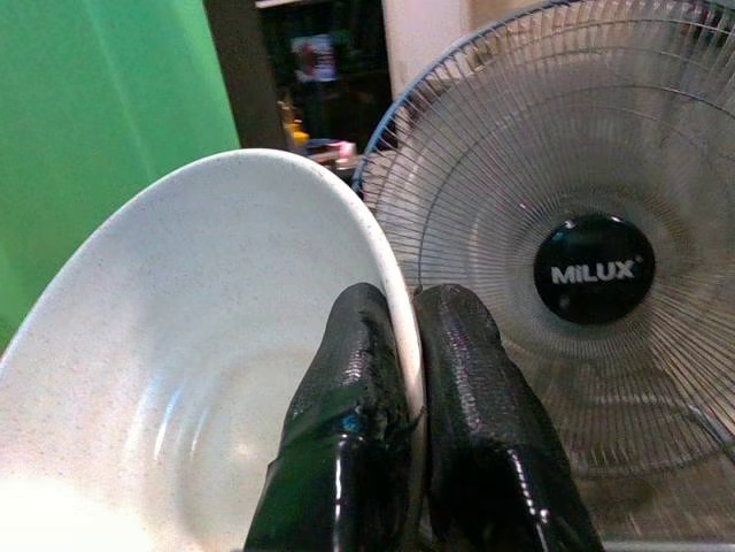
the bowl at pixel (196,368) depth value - 163 millimeters
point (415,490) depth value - 64 millimeters
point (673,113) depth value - 293 millimeters
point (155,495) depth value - 153 millimeters
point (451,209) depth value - 387 millimeters
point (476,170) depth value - 370 millimeters
